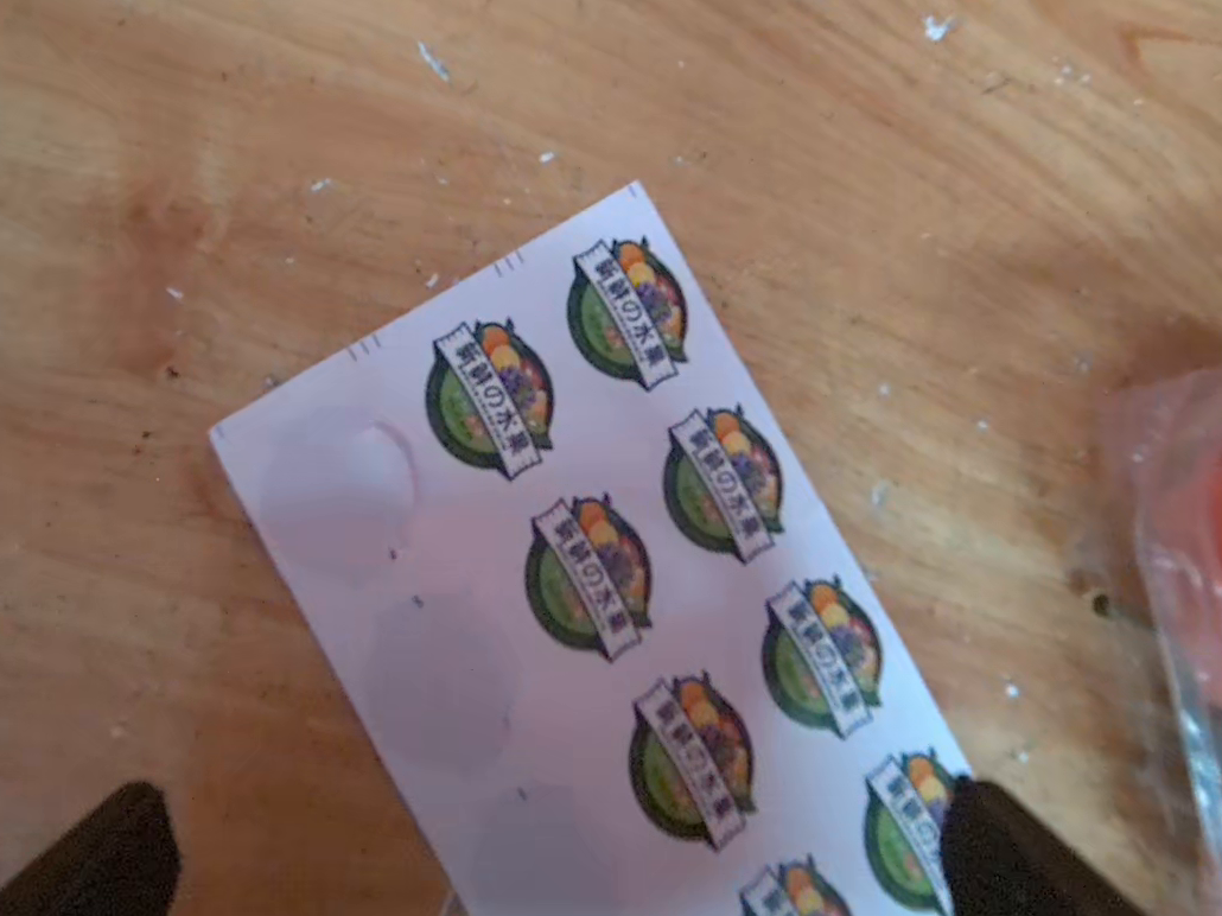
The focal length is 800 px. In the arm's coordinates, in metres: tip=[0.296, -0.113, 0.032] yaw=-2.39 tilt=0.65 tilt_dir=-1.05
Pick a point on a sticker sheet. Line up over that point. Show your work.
Sticker sheet: at (604, 647)
Where the gripper would land: (525, 770)
Offset right in the picture: about 0.012 m
Offset up in the picture: about 0.016 m
Picture right, in the arm's axes = (cos(yaw), sin(yaw)) = (cos(-2.39), sin(-2.39)) = (-0.731, -0.683)
Picture up, in the arm's axes = (-sin(yaw), cos(yaw)) = (0.683, -0.731)
Move = offset right * picture right + offset up * picture up = 0.012 * (-0.731, -0.683) + 0.016 * (0.683, -0.731) = (0.002, -0.020) m
New position = tip + move = (0.296, -0.113) + (0.002, -0.020) = (0.298, -0.133) m
Length of the move = sqrt(0.002^2 + (-0.020)^2) = 0.02010 m
Lined up to begin with (within 0.02 m)? 0.02010 >= 0.02, so no
